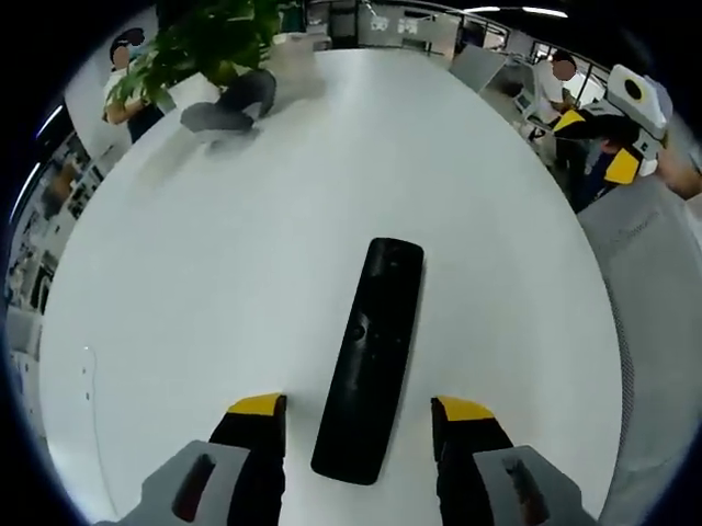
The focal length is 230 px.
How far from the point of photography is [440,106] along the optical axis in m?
0.303

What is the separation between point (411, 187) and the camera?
0.657 ft

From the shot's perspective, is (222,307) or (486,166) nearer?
(222,307)

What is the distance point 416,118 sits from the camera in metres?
0.271

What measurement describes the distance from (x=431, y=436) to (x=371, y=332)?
7.7 cm

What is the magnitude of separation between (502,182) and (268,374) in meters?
0.292

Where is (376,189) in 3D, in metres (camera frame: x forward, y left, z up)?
(0.199, -0.013, 0.084)

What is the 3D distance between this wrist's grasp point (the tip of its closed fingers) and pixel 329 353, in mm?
23

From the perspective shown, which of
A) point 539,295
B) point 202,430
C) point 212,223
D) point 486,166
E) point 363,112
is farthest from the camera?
point 363,112

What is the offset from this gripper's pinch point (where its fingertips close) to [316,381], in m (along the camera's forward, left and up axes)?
(0.006, 0.025, -0.010)

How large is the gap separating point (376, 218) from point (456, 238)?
67mm

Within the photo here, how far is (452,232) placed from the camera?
17.8 centimetres

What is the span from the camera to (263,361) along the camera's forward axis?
0.441 feet

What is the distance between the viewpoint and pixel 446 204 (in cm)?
19.2

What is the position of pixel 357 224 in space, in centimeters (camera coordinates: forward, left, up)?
(18.0, 0.4, 4.6)

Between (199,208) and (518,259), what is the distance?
1.039ft

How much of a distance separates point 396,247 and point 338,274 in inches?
1.74

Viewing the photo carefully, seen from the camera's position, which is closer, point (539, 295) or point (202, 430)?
point (202, 430)

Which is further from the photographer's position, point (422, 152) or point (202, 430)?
point (422, 152)

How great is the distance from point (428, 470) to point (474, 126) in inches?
16.64

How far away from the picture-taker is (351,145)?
23.2cm

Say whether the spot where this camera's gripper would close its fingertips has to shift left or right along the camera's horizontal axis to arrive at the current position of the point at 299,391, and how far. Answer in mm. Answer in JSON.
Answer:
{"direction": "left", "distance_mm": 36}

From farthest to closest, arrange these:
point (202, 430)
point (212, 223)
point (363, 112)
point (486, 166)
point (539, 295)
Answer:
point (363, 112) → point (486, 166) → point (212, 223) → point (539, 295) → point (202, 430)

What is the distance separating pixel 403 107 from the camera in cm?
29.0

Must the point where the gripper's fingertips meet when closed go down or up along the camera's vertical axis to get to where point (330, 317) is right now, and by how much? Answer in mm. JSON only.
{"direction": "up", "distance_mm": 27}

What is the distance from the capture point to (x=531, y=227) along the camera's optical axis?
0.185 m

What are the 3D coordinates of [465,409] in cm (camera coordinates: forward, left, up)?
(8.8, -4.8, -5.9)
